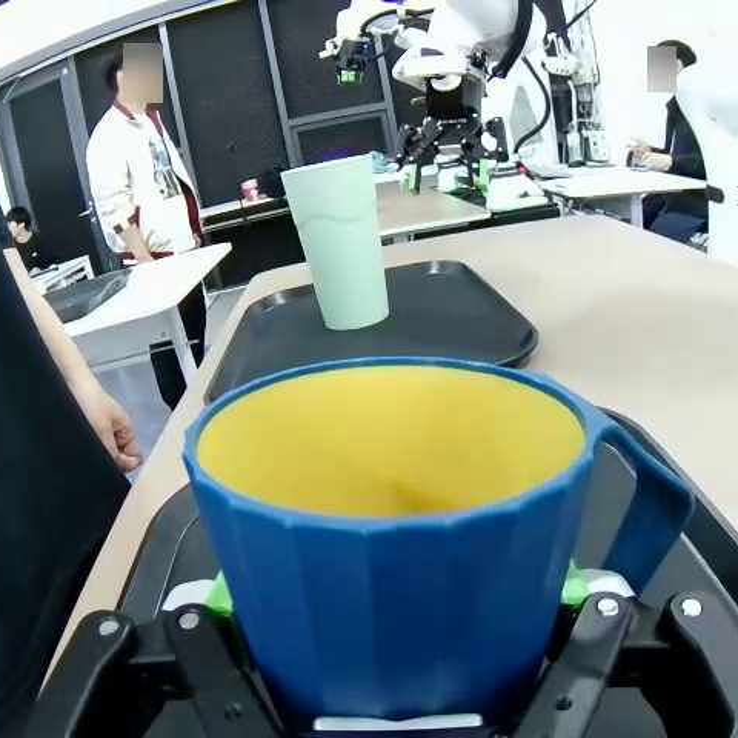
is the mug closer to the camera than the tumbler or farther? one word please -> closer
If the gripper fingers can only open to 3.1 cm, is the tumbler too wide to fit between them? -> yes
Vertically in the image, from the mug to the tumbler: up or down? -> up
